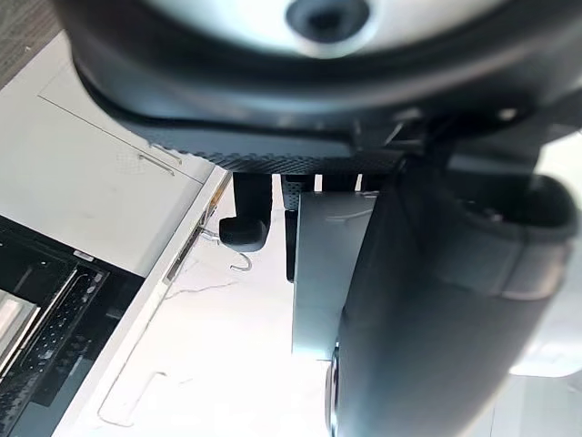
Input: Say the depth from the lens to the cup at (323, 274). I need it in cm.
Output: 11
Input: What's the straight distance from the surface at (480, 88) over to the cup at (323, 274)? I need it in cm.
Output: 8
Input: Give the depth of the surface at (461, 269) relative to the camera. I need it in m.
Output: 0.04
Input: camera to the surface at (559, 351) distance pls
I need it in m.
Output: 0.09
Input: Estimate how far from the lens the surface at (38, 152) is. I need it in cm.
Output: 90
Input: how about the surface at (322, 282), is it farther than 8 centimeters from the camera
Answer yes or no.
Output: yes
